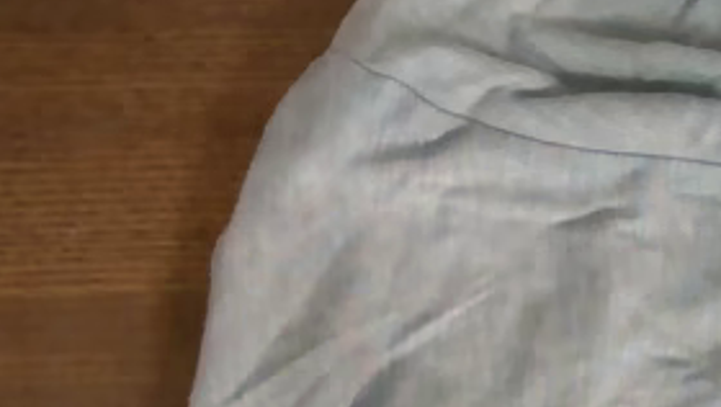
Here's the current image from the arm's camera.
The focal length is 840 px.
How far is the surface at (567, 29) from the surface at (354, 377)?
Just about 98 mm.

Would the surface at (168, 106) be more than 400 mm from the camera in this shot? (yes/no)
no

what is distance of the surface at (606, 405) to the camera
Depth: 193 mm.

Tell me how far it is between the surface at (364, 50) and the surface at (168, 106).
I'd say 51 mm.

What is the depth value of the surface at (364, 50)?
Roughly 199 mm from the viewpoint.

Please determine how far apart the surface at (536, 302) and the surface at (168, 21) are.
Roughly 113 mm.

